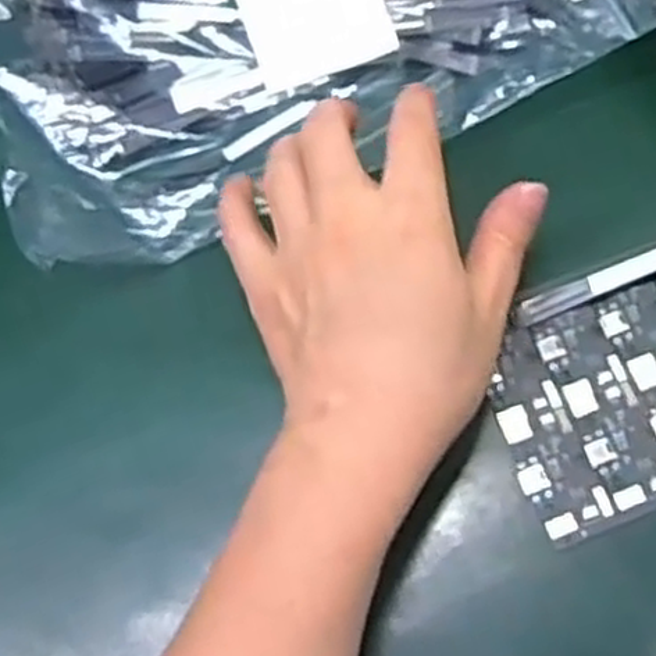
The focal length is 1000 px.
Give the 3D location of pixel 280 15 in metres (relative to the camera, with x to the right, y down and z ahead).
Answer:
(-0.017, -0.114, 0.358)

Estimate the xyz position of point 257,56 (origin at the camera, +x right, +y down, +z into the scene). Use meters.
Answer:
(-0.025, -0.098, 0.356)

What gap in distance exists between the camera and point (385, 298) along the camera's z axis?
26.7cm

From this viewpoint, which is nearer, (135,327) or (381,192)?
(381,192)

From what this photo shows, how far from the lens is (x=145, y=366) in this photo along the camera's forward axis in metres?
0.327

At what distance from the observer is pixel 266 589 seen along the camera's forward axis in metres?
0.254

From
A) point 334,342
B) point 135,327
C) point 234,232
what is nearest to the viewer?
point 334,342

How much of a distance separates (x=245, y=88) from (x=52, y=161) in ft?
0.232

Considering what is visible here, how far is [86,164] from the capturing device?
0.347 meters

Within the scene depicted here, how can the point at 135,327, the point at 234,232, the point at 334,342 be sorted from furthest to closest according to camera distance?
1. the point at 135,327
2. the point at 234,232
3. the point at 334,342

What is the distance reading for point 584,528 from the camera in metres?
0.293

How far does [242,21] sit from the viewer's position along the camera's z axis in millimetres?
360

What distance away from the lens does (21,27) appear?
359 millimetres

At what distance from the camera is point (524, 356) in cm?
31.3

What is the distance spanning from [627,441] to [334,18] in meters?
0.180

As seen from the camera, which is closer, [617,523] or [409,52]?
[617,523]

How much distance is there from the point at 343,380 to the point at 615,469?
0.093 metres

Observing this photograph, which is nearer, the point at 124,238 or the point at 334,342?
the point at 334,342

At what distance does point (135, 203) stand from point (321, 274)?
10.0 centimetres

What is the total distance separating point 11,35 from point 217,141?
82 millimetres

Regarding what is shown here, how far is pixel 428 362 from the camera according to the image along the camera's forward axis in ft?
0.857

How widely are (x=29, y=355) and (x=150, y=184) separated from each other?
0.230 ft

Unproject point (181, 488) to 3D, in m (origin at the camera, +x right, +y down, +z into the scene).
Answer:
(-0.044, 0.048, 0.311)
